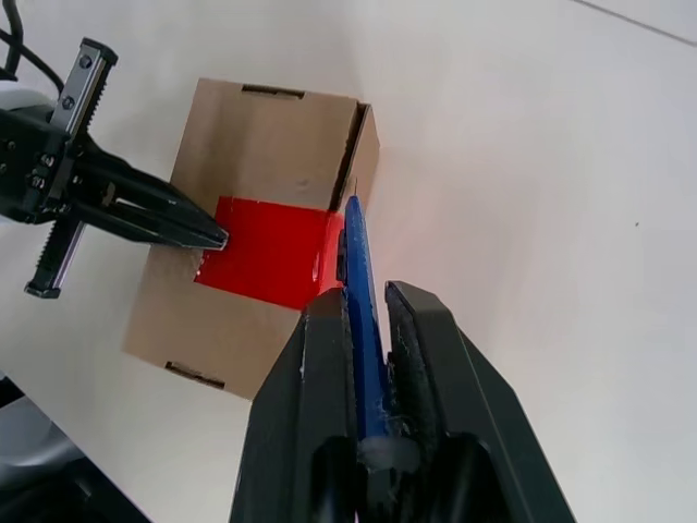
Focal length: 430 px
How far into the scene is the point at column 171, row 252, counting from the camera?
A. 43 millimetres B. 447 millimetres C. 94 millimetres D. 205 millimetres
D. 205 millimetres

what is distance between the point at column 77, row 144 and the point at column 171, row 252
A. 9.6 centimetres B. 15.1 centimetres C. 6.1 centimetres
C. 6.1 centimetres

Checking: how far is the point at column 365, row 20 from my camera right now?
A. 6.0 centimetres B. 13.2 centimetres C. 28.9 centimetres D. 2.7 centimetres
C. 28.9 centimetres

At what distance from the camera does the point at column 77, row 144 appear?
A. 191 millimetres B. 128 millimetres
A. 191 millimetres

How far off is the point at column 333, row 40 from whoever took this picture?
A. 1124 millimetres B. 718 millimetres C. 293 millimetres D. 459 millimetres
C. 293 millimetres

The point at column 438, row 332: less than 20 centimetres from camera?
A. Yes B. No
A. Yes

